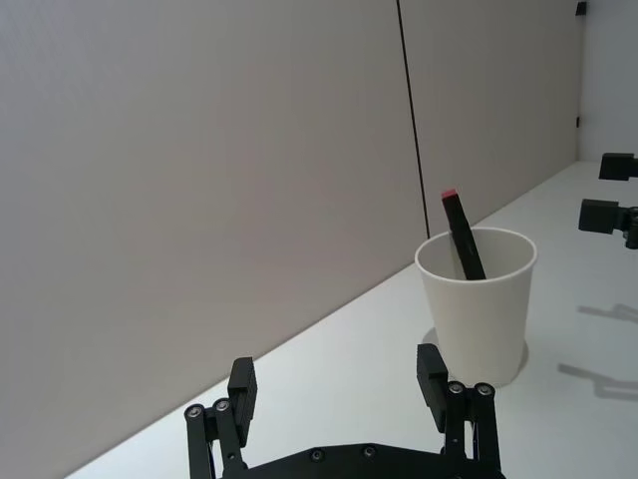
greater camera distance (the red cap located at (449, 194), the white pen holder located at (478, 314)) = the red cap
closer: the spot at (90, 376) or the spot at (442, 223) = the spot at (90, 376)
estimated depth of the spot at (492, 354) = 30.5 centimetres
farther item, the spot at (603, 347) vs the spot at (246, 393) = the spot at (603, 347)
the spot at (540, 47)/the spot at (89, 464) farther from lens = the spot at (540, 47)
